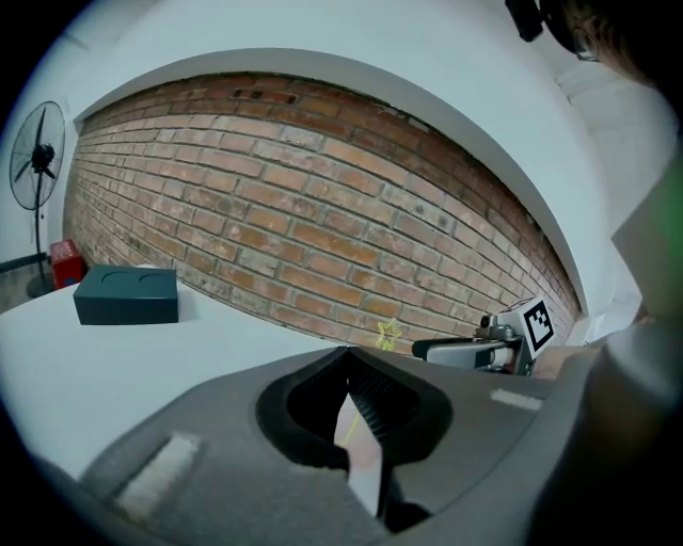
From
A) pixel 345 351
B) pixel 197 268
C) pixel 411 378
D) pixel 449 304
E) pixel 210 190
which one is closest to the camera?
pixel 411 378

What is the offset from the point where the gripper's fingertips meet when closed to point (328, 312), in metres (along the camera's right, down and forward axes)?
(-0.050, 0.063, 0.331)

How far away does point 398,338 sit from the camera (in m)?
0.478

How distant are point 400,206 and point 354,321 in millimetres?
343

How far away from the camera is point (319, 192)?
14.73 inches

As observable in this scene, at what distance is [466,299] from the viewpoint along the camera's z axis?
1.539 feet

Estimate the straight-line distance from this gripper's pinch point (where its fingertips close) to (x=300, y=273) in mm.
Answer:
329

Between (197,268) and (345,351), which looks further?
(197,268)

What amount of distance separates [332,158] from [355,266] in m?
0.286

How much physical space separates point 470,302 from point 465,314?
1.78 inches

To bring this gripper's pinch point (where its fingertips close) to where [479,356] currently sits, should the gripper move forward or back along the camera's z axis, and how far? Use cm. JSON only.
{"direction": "forward", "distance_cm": 2.7}

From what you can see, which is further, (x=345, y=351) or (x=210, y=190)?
(x=210, y=190)

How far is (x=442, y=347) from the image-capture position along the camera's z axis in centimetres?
16.0

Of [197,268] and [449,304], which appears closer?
[197,268]

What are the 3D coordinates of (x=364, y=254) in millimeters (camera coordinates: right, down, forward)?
(55, -44, 413)

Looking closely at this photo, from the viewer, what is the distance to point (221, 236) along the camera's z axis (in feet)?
1.232

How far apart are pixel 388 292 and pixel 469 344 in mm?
290

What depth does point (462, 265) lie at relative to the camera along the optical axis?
1.450ft

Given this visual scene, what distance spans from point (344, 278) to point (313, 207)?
20.0 centimetres

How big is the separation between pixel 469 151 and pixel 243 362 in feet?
2.549

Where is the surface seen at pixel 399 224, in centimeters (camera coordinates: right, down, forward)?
(14.9, -12.4, 40.4)

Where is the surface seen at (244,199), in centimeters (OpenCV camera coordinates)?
(-25.6, -18.7, 36.2)

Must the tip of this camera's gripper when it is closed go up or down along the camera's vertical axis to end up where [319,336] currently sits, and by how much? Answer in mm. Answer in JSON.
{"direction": "down", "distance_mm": 140}

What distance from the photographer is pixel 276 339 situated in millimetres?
380

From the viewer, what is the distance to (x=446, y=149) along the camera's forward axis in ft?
1.188

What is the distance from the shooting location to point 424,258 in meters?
0.428

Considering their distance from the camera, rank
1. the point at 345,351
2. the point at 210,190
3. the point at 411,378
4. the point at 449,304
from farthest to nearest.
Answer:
the point at 449,304 → the point at 210,190 → the point at 345,351 → the point at 411,378
